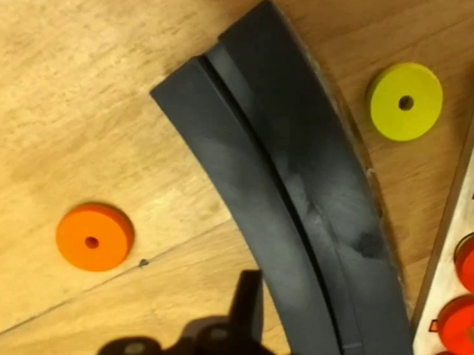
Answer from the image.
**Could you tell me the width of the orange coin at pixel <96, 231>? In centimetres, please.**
4 centimetres.

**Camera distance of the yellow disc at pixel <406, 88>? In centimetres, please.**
23 centimetres.

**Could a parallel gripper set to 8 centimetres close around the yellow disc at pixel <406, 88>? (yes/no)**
Yes.

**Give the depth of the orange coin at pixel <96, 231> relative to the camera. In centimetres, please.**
24 centimetres.

